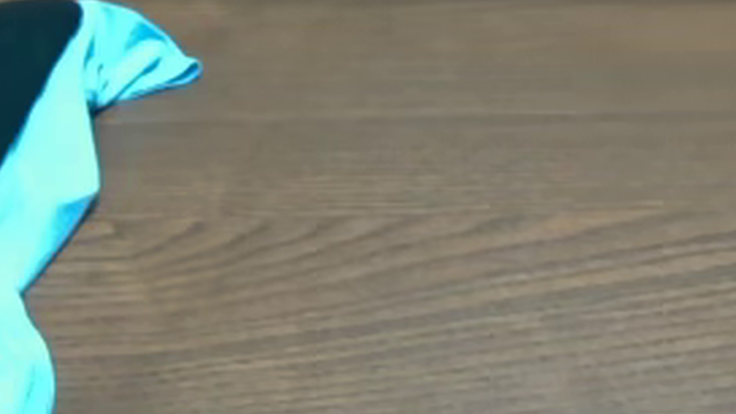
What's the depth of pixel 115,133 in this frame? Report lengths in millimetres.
466 millimetres.

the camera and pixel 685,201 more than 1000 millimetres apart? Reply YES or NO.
NO.

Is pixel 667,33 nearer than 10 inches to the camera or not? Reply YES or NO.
NO.

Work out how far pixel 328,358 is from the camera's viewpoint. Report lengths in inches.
13.3 inches.

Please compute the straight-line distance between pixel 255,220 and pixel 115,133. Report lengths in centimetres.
11.1 centimetres.

